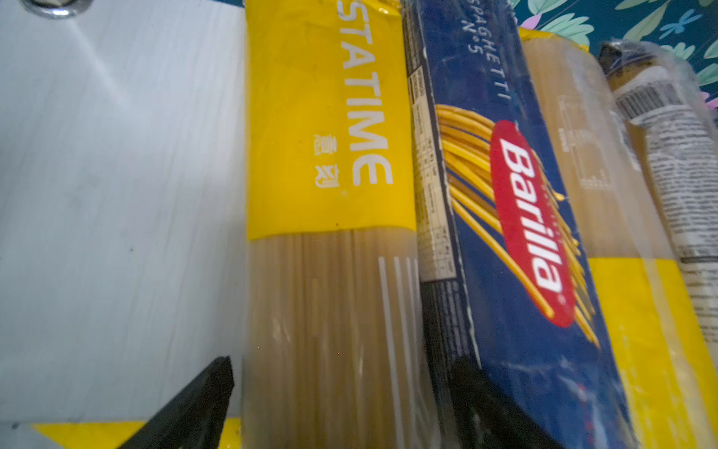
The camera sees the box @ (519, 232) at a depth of 0.11 m.
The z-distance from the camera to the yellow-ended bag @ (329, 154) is 0.10 m.
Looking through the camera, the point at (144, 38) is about 0.13 m away.
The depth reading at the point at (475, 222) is 0.11 m.
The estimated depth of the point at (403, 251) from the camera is 0.09 m.
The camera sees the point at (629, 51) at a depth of 0.19 m.
